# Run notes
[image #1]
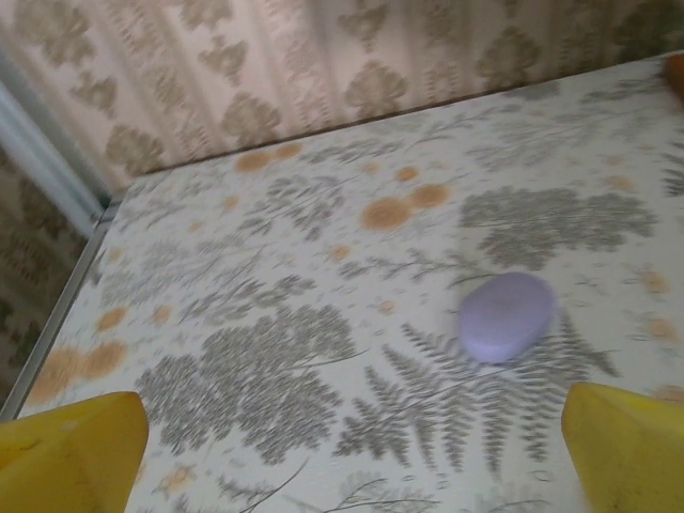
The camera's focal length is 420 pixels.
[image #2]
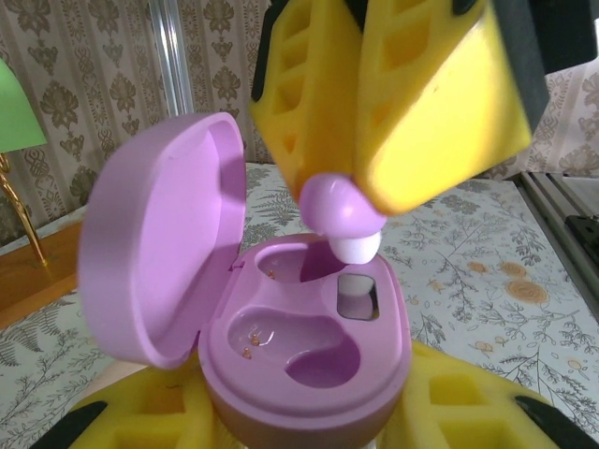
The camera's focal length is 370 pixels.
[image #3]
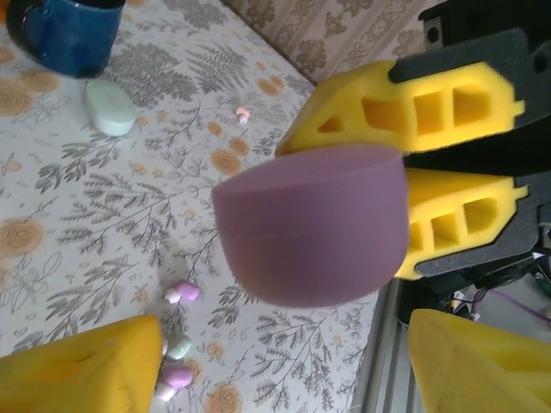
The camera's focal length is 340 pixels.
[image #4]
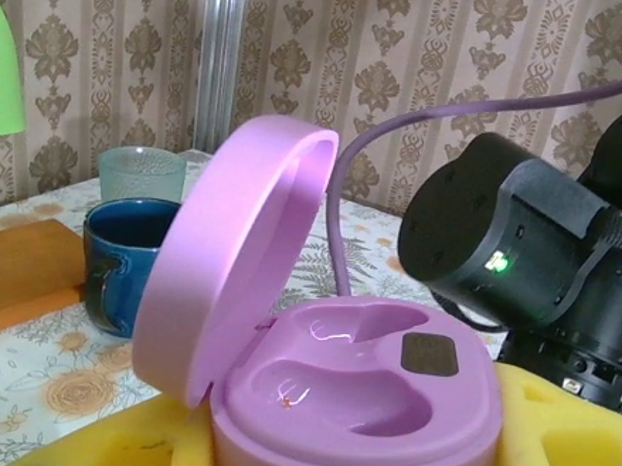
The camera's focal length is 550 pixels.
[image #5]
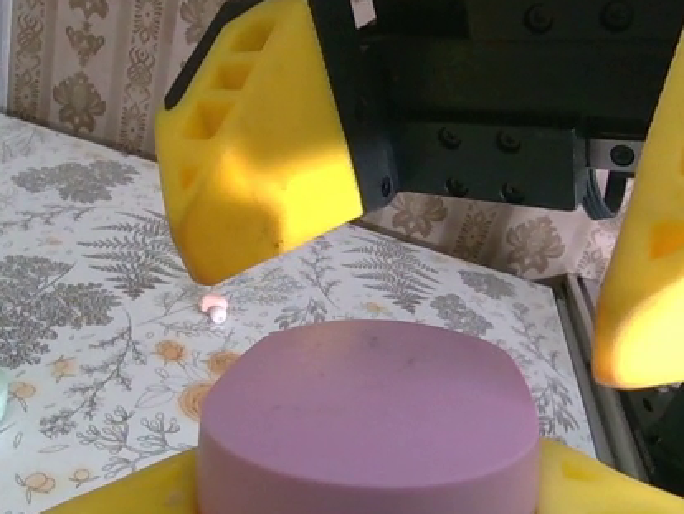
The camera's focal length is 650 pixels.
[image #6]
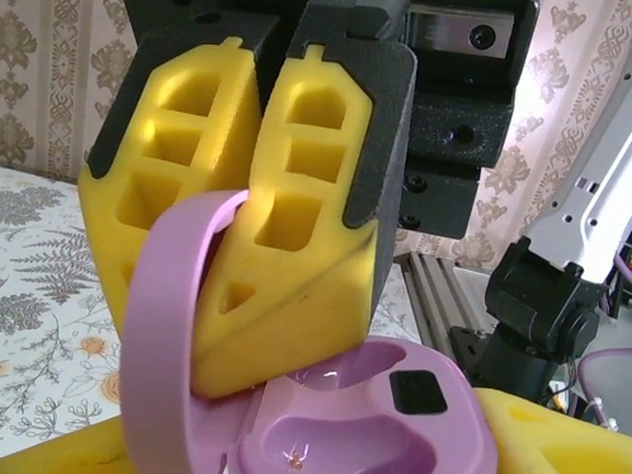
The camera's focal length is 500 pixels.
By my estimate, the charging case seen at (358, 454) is 7.2 centimetres from the camera.
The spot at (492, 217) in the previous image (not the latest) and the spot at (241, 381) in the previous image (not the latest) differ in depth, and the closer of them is the spot at (241, 381) in the previous image (not the latest).
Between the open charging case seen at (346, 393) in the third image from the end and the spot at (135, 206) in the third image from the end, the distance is 42.2 centimetres.
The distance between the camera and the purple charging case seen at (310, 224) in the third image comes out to 5.2 centimetres.
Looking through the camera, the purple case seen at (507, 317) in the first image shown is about 22.9 centimetres away.
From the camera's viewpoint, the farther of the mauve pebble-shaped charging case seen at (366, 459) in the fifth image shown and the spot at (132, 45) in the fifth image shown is the spot at (132, 45) in the fifth image shown.
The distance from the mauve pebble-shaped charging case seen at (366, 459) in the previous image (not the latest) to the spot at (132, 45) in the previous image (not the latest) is 75.8 centimetres.
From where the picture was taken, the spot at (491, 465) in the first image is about 20.4 centimetres away.
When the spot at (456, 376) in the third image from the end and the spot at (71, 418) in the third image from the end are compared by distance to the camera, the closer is the spot at (456, 376) in the third image from the end.
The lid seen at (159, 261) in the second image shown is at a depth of 6.8 centimetres.
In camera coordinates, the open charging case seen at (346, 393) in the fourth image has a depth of 7.6 centimetres.
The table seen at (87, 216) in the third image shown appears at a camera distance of 28.1 centimetres.
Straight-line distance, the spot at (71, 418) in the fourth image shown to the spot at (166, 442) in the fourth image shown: 33.4 centimetres.
